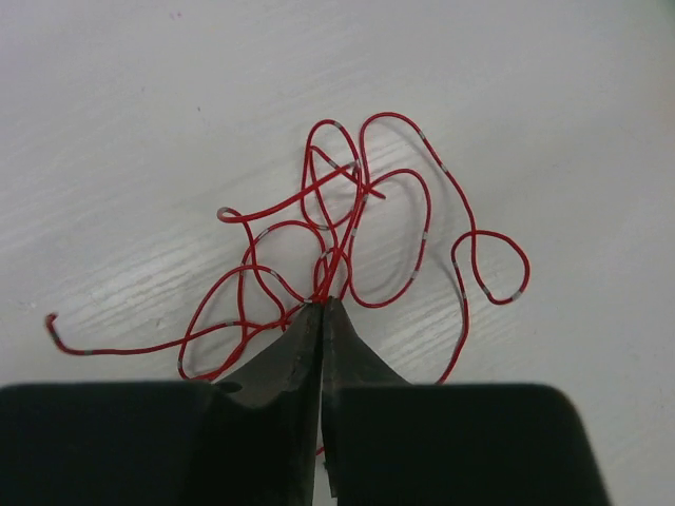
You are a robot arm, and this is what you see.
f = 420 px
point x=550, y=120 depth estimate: 164 millimetres
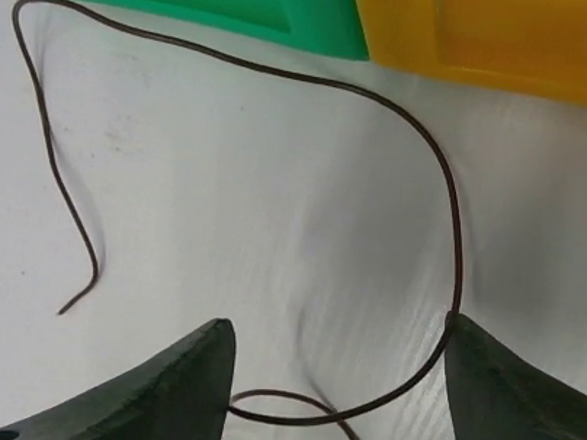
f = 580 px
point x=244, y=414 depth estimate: 205 millimetres
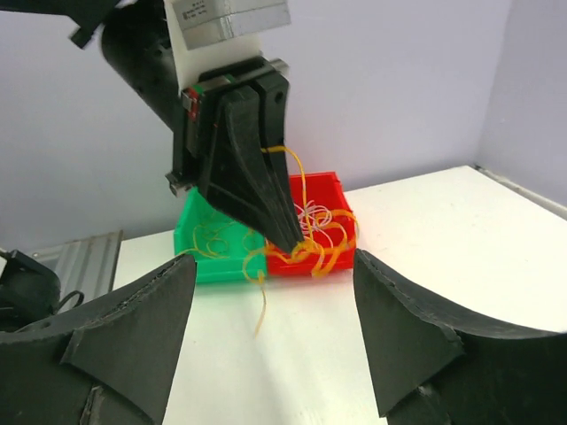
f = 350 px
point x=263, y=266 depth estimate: 460 millimetres
